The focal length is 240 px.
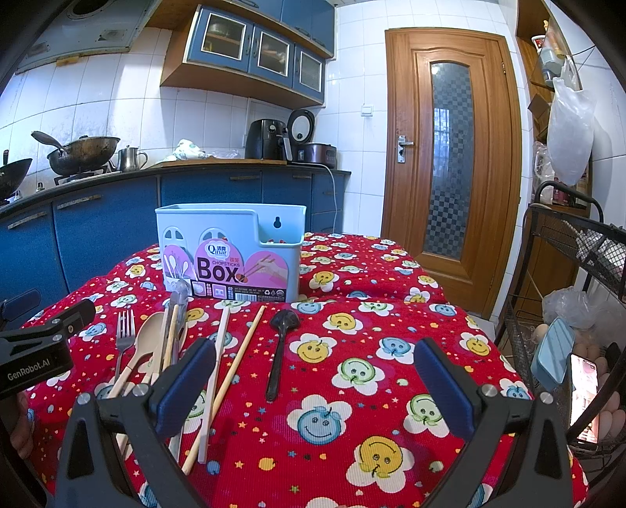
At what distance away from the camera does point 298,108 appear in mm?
1554

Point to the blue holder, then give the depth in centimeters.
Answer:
(231,250), 25.5 centimeters

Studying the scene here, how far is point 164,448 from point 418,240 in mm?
1548

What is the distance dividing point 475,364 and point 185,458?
0.759 feet

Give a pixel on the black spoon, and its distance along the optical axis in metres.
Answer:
[279, 344], 0.199 metres

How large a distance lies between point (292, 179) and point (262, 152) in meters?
0.256

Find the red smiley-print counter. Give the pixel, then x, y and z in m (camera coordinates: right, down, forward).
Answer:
(352, 273), at (0.056, 0.003, 0.346)

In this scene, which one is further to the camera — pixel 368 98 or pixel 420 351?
pixel 368 98

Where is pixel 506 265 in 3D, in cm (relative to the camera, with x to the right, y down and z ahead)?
(115.7, -3.9, 110.1)

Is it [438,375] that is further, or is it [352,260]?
[352,260]

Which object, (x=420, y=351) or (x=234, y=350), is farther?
(x=234, y=350)

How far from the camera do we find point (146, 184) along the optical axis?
0.588 metres

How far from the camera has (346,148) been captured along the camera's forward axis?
1503mm

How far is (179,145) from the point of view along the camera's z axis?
753 millimetres

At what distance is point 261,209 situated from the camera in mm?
301

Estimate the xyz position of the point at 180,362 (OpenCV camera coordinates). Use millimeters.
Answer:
(-53, 36, 80)

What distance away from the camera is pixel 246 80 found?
96.6 cm

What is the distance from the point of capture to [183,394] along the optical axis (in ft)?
0.232

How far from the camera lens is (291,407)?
0.138 m

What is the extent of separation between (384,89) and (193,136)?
1.234 metres
